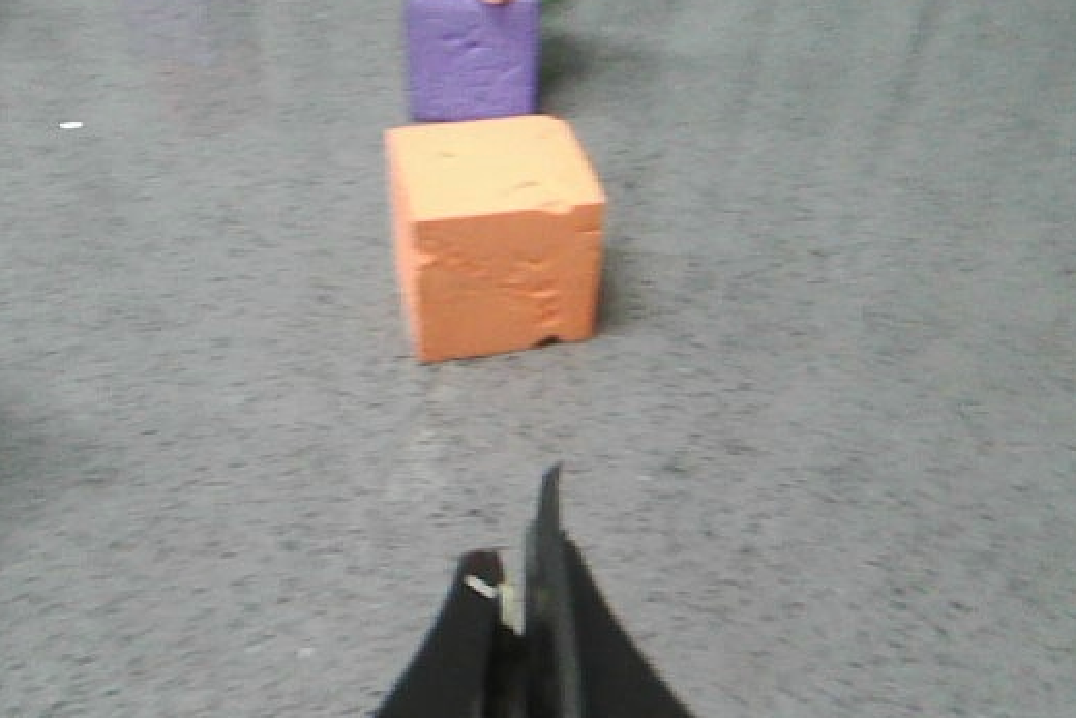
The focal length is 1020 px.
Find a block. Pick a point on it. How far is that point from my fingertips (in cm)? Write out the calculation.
Where the fingertips would meet: pixel (528, 626), depth ~ 11.7 cm
Block: pixel (497, 199), depth ~ 32.4 cm
Ahead = object depth - fingertip depth = 32.4 - 11.7 = 20.7 cm
Right of the fingertips ~ -0.5 cm
Down from the fingertips ~ -7.9 cm
Distance = sqrt(ahead**2 + right**2 + down**2) = sqrt(20.7**2 + (-0.5)**2 + (-7.9)**2) = 22.2 cm
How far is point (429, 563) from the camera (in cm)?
28.9
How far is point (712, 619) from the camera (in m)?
0.28
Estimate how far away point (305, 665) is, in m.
0.27
